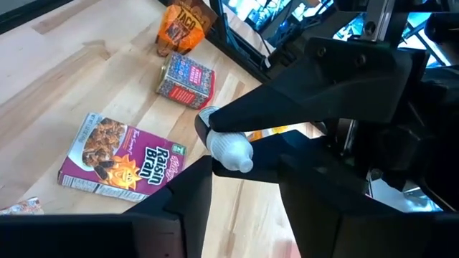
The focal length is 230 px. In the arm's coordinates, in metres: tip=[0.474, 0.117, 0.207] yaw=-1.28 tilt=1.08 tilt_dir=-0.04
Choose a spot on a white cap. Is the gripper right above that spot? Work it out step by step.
White cap: pixel (230, 147)
Going straight down, the gripper lands at: (249, 167)
Gap right in the picture ≈ -0.016 m
Gap up in the picture ≈ 0.001 m
Picture right, in the arm's axes = (cos(yaw), sin(yaw)) = (cos(-1.28), sin(-1.28)) = (0.287, -0.958)
Picture up, in the arm's axes = (-sin(yaw), cos(yaw)) = (0.958, 0.287)
Move = gap right × picture right + gap up × picture up = -0.016 × (0.287, -0.958) + 0.001 × (0.958, 0.287) = (-0.004, 0.016) m
New position = tip + move = (0.474, 0.117) + (-0.004, 0.016) = (0.470, 0.133) m
Distance to move = √((-0.004)² + 0.016²) = 0.016 m
Lined up (within 0.02 m)? 0.016 < 0.02, so yes
